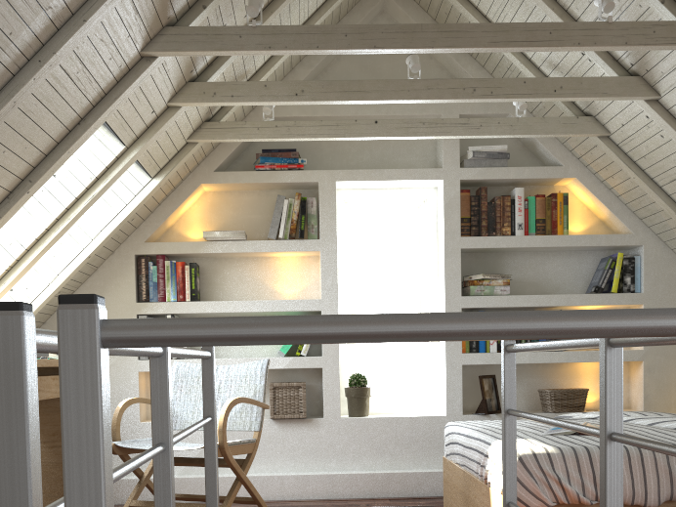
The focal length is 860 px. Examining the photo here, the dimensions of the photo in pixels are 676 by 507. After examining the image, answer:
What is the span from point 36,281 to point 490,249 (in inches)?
97.6

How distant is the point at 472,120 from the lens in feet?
14.7

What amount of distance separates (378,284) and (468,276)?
0.58 m

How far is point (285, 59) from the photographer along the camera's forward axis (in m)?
4.59

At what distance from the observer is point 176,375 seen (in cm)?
399

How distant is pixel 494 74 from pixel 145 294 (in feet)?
7.51

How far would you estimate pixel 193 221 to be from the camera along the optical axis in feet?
16.7

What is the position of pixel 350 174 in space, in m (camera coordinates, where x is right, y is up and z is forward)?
(0.07, 0.43, 4.95)

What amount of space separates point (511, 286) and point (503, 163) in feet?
2.30

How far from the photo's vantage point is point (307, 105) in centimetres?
499

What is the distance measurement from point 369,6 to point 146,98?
1916 mm

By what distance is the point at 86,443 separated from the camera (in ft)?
2.15

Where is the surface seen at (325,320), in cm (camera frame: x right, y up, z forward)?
(-1, -5, 68)

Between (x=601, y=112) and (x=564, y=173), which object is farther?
(x=564, y=173)

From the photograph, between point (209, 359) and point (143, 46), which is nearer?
point (209, 359)

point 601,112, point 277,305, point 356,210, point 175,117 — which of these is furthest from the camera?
point 356,210

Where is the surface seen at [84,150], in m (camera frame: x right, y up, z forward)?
(-1.08, 0.43, 3.77)

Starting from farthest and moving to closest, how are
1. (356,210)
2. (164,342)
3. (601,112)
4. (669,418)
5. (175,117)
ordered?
1. (356,210)
2. (601,112)
3. (175,117)
4. (669,418)
5. (164,342)

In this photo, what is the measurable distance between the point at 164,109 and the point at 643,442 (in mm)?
2915

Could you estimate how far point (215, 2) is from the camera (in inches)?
131

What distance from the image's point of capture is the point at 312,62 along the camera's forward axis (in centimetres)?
503

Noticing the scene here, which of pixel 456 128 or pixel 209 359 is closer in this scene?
pixel 209 359

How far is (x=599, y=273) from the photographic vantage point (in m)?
5.03
